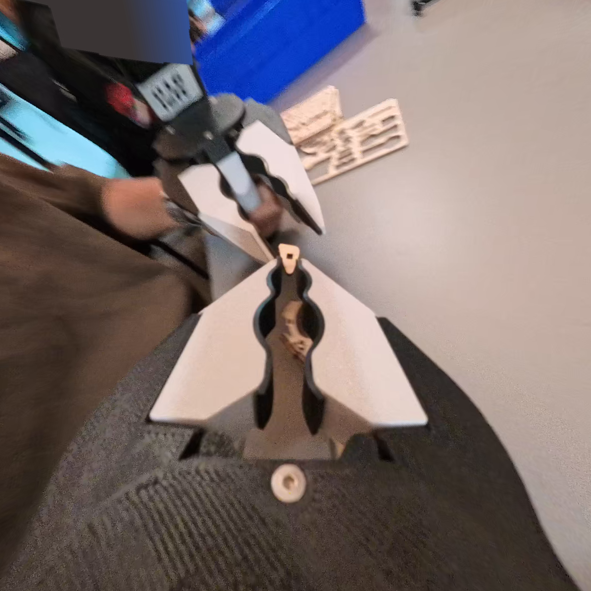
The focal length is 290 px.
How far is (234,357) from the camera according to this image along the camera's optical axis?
0.261ft

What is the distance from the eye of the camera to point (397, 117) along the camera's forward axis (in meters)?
0.30

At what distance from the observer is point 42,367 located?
0.663 ft

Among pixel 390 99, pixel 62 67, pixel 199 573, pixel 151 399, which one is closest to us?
pixel 199 573

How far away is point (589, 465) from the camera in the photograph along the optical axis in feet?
0.41

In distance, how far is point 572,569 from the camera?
114 millimetres

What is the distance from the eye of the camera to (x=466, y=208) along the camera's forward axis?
0.21m

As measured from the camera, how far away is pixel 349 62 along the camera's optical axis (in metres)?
0.41

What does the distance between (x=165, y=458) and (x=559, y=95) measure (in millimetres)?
331

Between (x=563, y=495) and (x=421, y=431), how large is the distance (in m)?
0.12

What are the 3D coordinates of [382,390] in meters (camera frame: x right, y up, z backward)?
(0.021, -0.023, -0.072)

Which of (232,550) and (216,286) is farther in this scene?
(216,286)

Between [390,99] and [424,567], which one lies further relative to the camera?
[390,99]

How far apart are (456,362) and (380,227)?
4.82 inches

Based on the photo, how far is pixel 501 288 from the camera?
0.17 meters

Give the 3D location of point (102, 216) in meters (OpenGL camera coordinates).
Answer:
(-0.252, 0.104, -0.365)

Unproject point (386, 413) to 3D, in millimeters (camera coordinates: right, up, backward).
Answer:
(21, -27, -67)

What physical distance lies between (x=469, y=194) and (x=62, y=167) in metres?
0.46

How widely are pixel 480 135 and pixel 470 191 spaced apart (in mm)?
60

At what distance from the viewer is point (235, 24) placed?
54.6 centimetres

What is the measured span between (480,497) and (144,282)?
32.6 centimetres

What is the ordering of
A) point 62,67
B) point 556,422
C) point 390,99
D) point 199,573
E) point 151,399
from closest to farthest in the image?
point 199,573, point 151,399, point 556,422, point 390,99, point 62,67

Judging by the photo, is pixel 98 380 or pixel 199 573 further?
pixel 98 380
